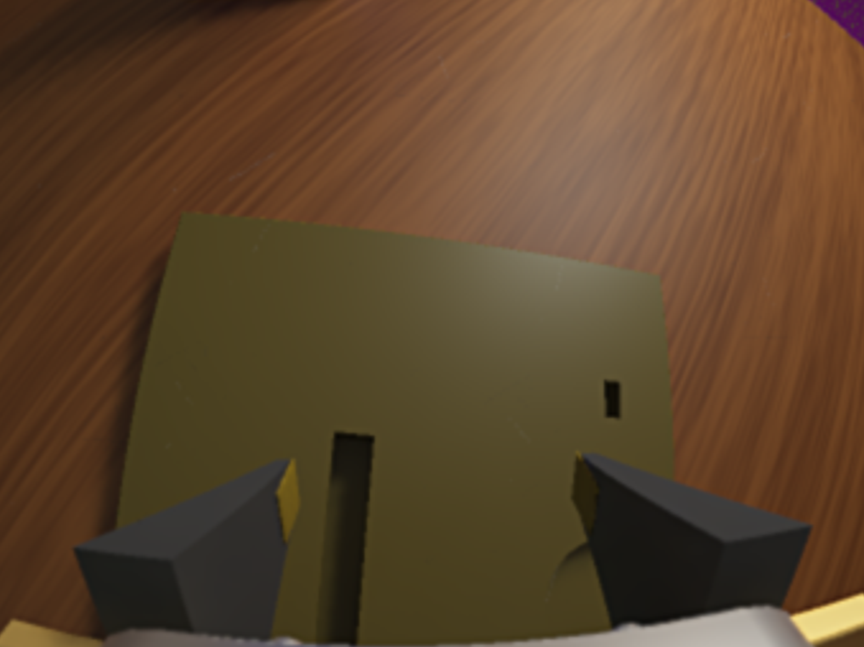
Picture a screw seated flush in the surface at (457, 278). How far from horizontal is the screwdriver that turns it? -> 90°
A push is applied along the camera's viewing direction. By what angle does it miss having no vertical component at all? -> 66°
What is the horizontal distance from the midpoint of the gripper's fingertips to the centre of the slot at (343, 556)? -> 0.026 meters
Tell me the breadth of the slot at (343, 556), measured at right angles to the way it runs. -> 0.013 meters
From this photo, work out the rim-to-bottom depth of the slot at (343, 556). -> 0.014 meters
